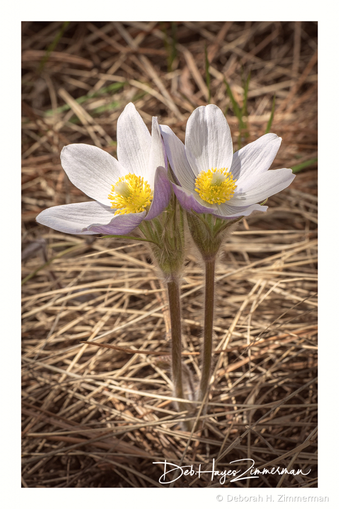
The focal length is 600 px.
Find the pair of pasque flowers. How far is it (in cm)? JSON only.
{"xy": [150, 180], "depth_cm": 21.8}
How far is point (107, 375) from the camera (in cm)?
28.2
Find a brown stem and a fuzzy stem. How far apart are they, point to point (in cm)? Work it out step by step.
Brown stem: at (176, 339), depth: about 23.6 cm
Fuzzy stem: at (207, 326), depth: about 23.5 cm
Difference in the image plane: about 1.3 cm
Depth difference = 23.6 - 23.5 = 0.1 cm
Total distance = sqrt(difference in the image plane^2 + depth difference^2) = sqrt(1.3^2 + 0.1^2) = 1.3 cm
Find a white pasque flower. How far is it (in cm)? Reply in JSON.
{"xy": [115, 181], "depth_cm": 23.2}
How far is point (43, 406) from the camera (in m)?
0.27
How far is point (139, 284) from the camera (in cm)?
31.7
